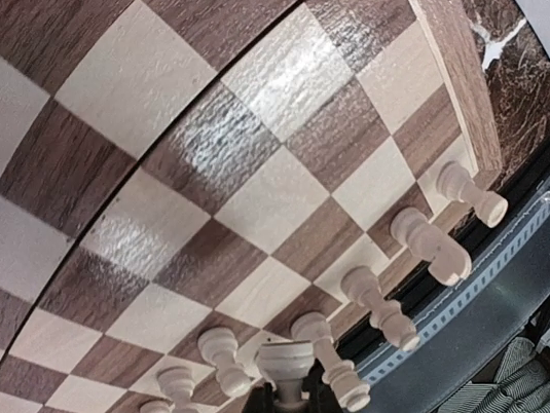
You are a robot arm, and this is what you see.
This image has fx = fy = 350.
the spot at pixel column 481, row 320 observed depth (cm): 36.1
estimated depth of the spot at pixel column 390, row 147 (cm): 12.2
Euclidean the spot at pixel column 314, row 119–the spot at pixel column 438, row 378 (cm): 47.2
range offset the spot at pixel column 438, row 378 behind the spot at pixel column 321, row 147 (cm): 31.2
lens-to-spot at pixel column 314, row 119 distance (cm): 10.3
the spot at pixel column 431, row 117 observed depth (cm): 12.3
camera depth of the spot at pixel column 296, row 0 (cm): 8.1
